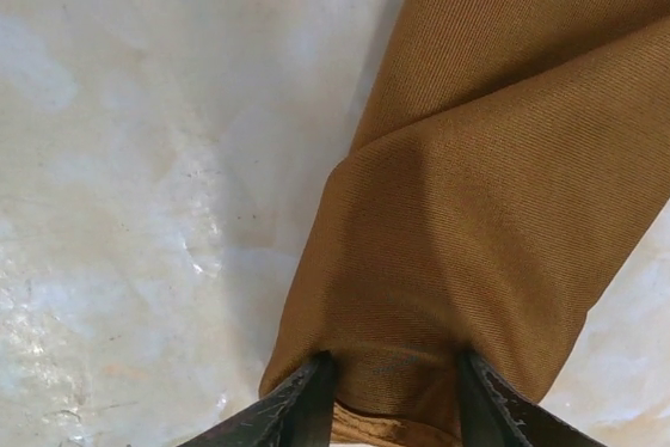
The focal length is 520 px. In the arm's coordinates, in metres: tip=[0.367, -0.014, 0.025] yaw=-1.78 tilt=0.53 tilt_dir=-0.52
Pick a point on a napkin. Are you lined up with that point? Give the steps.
Napkin: at (499, 215)
Going straight down, the gripper lands at: (395, 361)
Offset right in the picture ≈ 0.027 m
Offset up in the picture ≈ 0.043 m
Picture right, in the arm's axes = (cos(yaw), sin(yaw)) = (cos(-1.78), sin(-1.78)) = (-0.208, -0.978)
Picture up, in the arm's axes = (-sin(yaw), cos(yaw)) = (0.978, -0.208)
Move = offset right × picture right + offset up × picture up = 0.027 × (-0.208, -0.978) + 0.043 × (0.978, -0.208) = (0.036, -0.035) m
Target = tip + move = (0.367, -0.014) + (0.036, -0.035) = (0.403, -0.049) m
Distance to move = √(0.036² + (-0.035)²) = 0.050 m
Lined up (within 0.02 m)? 0.050 ≥ 0.02, so no
